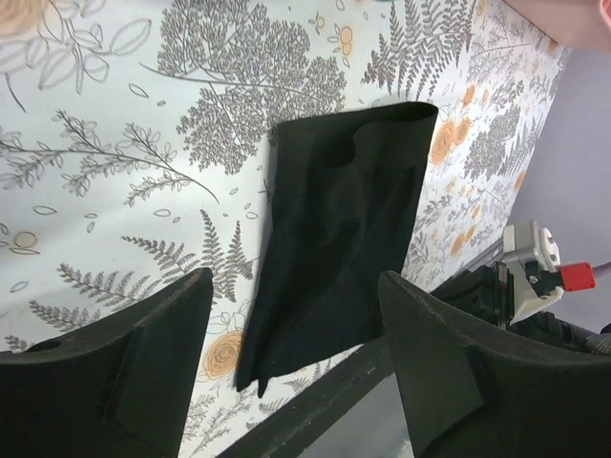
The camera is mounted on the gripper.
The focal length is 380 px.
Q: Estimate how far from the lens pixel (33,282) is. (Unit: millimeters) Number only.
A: 159
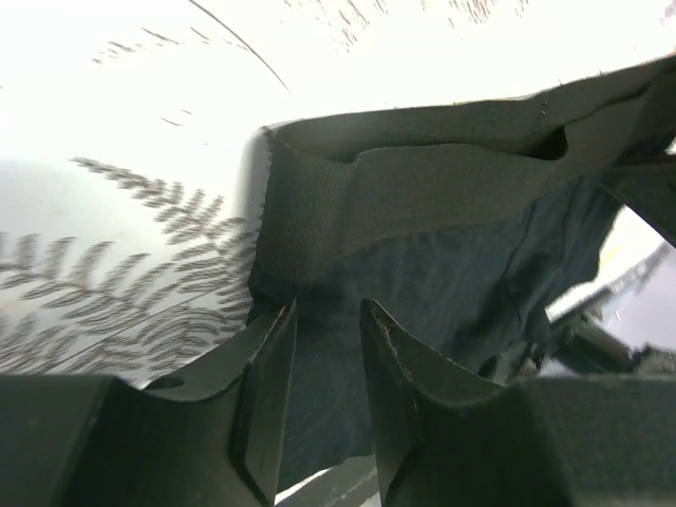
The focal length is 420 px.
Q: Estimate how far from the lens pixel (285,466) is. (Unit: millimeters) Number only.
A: 203
